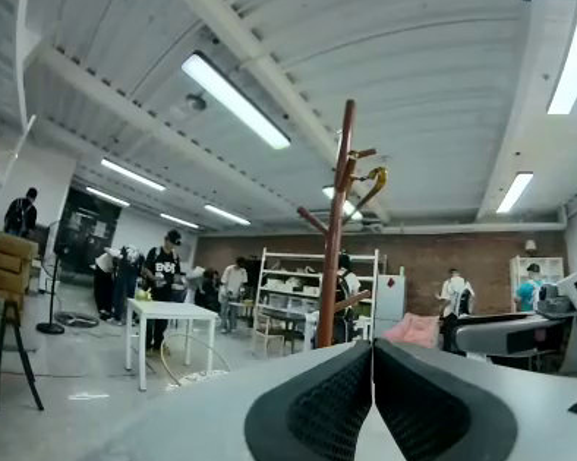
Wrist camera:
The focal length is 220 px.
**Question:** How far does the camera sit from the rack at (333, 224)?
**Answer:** About 0.49 meters.

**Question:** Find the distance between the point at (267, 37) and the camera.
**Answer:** About 1.42 meters.

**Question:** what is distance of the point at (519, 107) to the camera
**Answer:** About 1.01 meters.

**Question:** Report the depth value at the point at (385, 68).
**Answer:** About 1.39 meters.

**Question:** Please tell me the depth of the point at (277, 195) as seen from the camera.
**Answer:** About 4.32 meters.

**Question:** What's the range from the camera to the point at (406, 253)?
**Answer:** About 3.69 meters.

